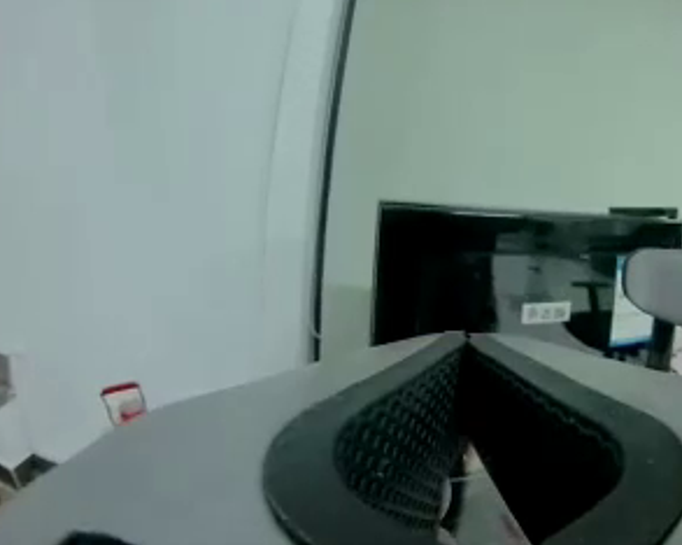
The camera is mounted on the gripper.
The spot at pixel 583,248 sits 327 mm from the camera.
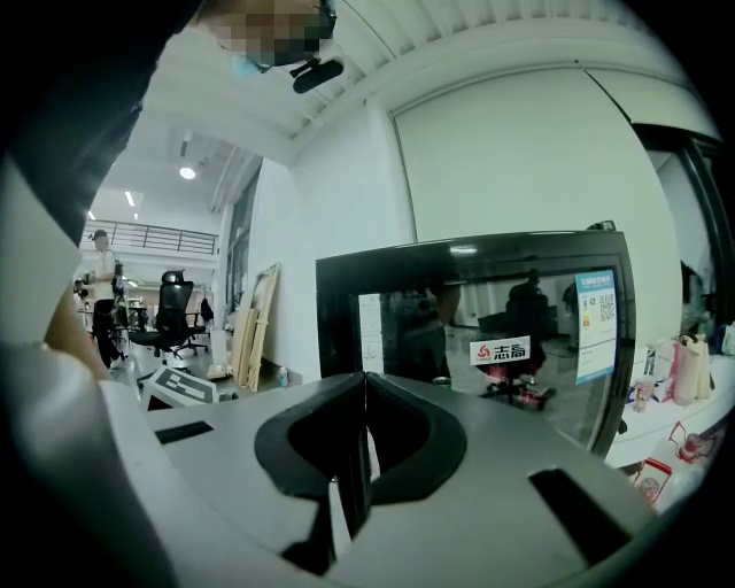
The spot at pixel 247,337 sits 1452 mm from the camera.
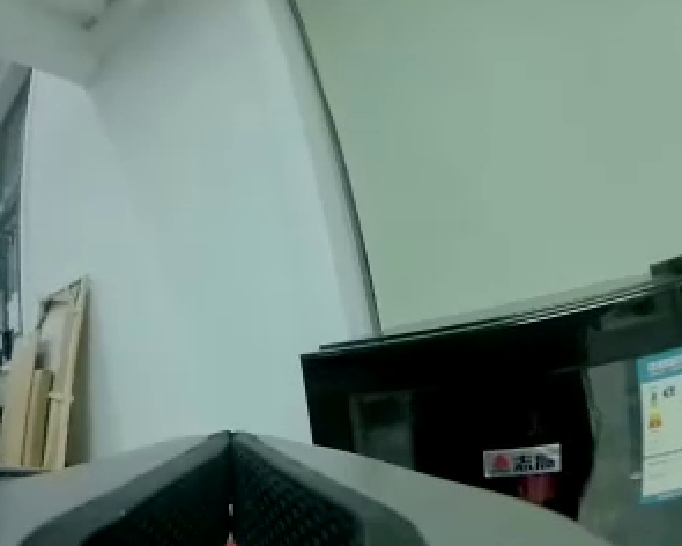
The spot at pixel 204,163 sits 1124 mm from the camera.
